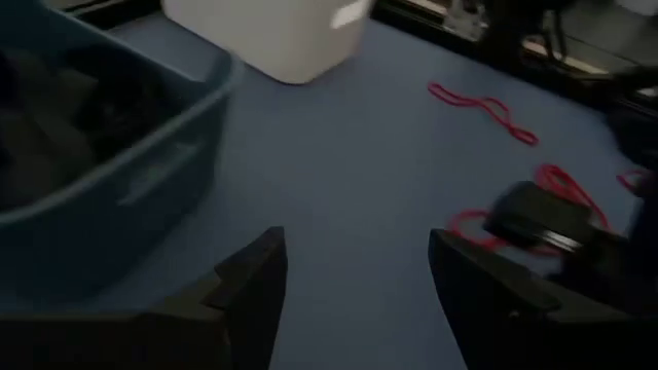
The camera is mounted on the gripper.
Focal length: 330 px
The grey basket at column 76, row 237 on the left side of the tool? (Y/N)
Y.

